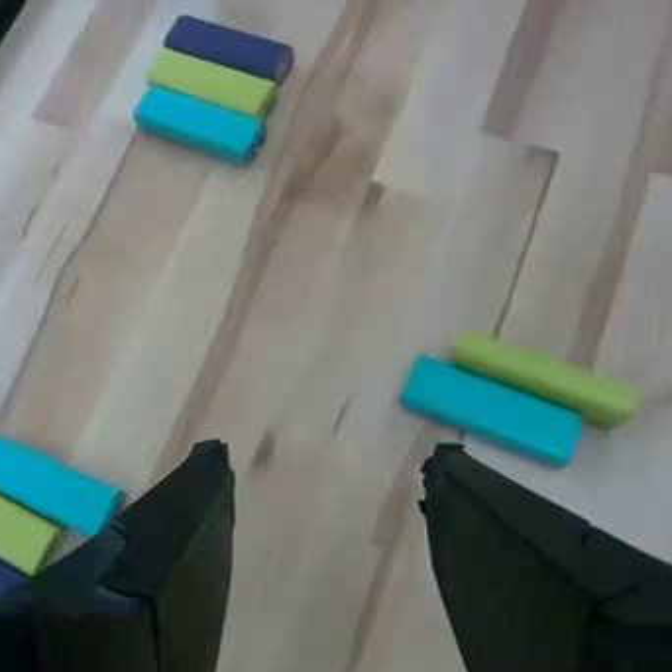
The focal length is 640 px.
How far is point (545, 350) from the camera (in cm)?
29.7
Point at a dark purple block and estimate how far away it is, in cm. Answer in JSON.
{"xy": [199, 38], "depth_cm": 37.5}
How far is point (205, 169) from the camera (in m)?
0.36
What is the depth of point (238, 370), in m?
0.32
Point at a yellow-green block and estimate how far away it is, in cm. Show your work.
Pixel: (527, 370)
Endpoints: (455, 348), (632, 412)
Span in the image = sqrt((632 - 455)**2 + (412 - 348)**2) = 188 px
Physical span ~ 7.6 cm
Depth = focal length * physical span / span in the image = 640 * 7.6 / 188 = 25.9 cm
